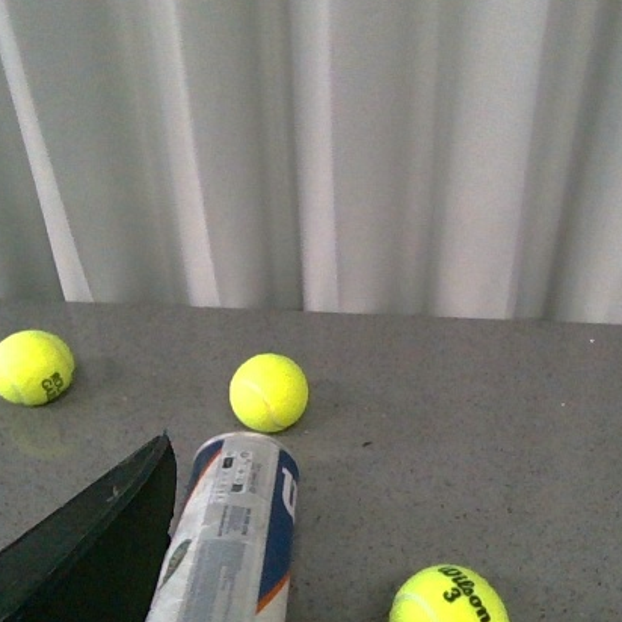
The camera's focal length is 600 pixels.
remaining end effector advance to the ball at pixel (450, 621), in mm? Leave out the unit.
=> 114
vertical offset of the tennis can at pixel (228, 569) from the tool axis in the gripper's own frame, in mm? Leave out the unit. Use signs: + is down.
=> 196
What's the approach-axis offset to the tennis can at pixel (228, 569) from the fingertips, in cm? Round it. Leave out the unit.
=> 13
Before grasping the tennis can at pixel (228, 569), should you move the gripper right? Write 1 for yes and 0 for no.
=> 0
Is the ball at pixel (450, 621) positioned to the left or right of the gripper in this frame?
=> right
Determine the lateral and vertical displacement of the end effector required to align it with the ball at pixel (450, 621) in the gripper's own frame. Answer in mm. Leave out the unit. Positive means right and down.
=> [35, 218]
